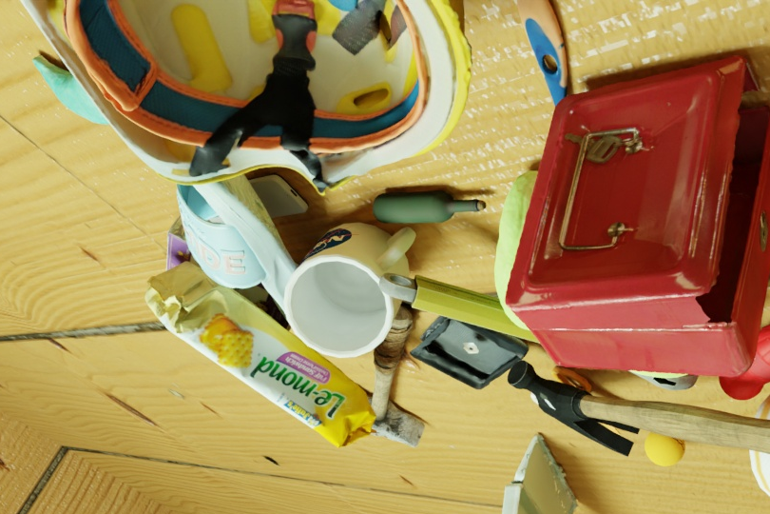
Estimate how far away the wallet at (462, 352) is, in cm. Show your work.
Opposite edges: (428, 327), (510, 369)
Physical size ≈ 9.3 cm
Size in pixels = √((510 − 428)² + (369 − 327)²) = 92 px
Focal length ≈ 870 px
Distance from the camera = focal length × physical size / size in pixels = 870 × 9.3 / 92 = 87.9 cm
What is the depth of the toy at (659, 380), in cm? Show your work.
Opposite edges: (521, 173), (689, 389)
Physical size ≈ 19.9 cm
Size in pixels = √((689 − 521)² + (389 − 173)²) = 274 px
Distance from the camera = focal length × physical size / size in pixels = 870 × 19.9 / 274 = 63.2 cm
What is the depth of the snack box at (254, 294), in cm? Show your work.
Opposite edges: (168, 230), (289, 328)
Physical size ≈ 16.8 cm
Size in pixels = √((289 − 168)² + (328 − 230)²) = 156 px
Distance from the camera = focal length × physical size / size in pixels = 870 × 16.8 / 156 = 93.7 cm
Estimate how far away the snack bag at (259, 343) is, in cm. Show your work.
Opposite edges: (153, 276), (371, 429)
Physical size ≈ 27.0 cm
Size in pixels = √((371 − 153)² + (429 − 276)²) = 266 px
Distance from the camera = focal length × physical size / size in pixels = 870 × 27.0 / 266 = 88.3 cm
